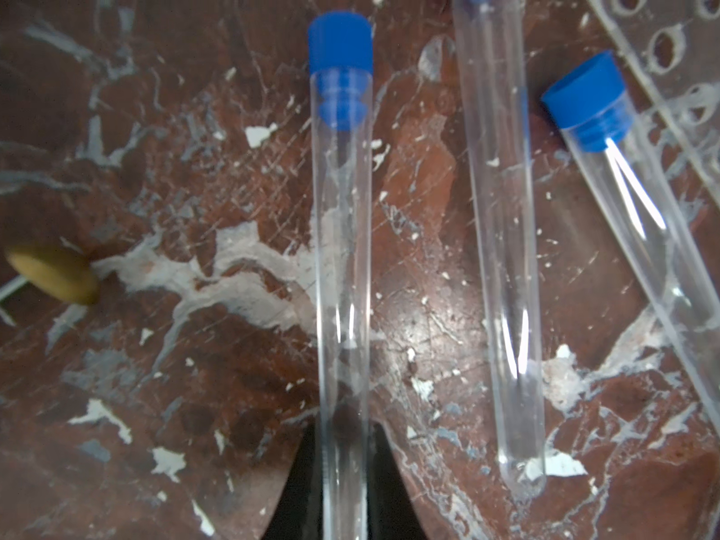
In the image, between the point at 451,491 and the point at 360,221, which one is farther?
the point at 451,491

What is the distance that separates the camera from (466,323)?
10.0cm

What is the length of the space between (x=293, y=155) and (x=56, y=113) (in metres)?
0.06

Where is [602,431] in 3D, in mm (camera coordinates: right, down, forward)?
(90, 56, 117)

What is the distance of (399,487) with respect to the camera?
6.9cm

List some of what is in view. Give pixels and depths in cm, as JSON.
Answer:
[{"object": "tube", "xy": [341, 234], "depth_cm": 8.6}, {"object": "marbled worktop", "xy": [103, 140], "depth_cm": 7.4}]

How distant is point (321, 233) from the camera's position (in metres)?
0.09

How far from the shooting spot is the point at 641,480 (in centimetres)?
12.4

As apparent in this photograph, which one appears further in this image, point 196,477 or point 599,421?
point 599,421

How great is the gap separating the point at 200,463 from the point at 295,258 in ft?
0.22

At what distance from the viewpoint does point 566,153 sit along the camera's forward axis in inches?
3.78

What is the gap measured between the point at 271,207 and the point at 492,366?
86mm

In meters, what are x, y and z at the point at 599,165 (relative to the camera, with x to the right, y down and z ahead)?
(0.074, -0.030, 0.098)

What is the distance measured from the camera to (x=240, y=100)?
7.8 cm

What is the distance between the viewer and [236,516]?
3.83 inches

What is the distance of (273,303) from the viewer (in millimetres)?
88

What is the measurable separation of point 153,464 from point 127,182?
78mm
